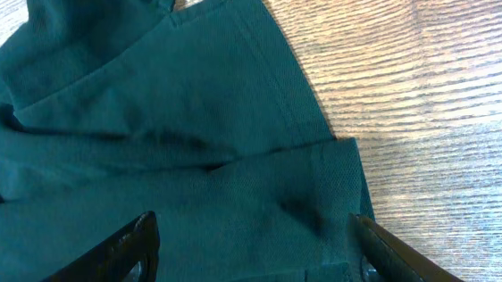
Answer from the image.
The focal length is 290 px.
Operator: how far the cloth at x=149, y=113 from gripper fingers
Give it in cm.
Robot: 10.8
